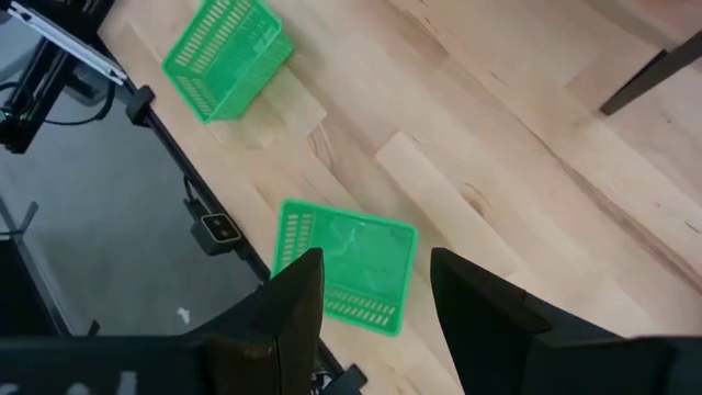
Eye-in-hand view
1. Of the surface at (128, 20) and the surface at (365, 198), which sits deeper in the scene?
surface at (128, 20)
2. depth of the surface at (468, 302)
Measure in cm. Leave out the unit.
8
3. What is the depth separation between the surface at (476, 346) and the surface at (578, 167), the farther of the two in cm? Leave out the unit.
26
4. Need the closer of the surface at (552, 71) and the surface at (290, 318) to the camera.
surface at (290, 318)
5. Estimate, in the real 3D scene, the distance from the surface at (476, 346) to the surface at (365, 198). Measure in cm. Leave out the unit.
34
